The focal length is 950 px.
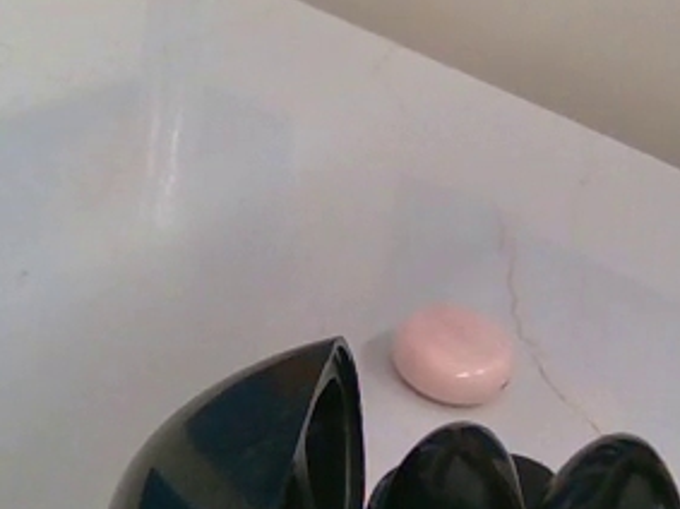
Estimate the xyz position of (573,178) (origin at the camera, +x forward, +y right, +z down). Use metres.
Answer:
(0.578, 0.143, -0.046)

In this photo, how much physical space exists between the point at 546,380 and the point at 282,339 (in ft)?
0.371

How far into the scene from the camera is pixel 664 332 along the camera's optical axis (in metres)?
0.447

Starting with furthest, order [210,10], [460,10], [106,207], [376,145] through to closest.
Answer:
[460,10]
[210,10]
[376,145]
[106,207]

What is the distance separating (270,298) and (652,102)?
39.8 cm

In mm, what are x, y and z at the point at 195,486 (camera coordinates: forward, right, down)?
(69, -10, 17)

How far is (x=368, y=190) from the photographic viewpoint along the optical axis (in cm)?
50.9

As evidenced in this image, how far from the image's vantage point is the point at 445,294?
43.9 centimetres

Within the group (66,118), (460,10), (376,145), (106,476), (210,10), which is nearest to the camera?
(106,476)

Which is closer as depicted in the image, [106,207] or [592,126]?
[106,207]

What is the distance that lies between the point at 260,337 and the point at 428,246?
121 millimetres

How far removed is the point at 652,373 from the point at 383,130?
23.5cm

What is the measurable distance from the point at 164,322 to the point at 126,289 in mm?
26

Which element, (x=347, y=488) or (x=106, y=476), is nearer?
(x=347, y=488)

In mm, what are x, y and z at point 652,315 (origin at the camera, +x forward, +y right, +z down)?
(458, 156, 30)

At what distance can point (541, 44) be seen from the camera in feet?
2.344

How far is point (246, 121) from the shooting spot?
1.809 ft

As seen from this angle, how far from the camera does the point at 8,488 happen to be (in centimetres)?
29.7

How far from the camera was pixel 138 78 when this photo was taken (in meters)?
0.569

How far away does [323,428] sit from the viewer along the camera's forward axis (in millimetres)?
87

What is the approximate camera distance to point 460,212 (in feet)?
1.677

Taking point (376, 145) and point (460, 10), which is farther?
point (460, 10)

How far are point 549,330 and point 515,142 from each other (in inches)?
8.12
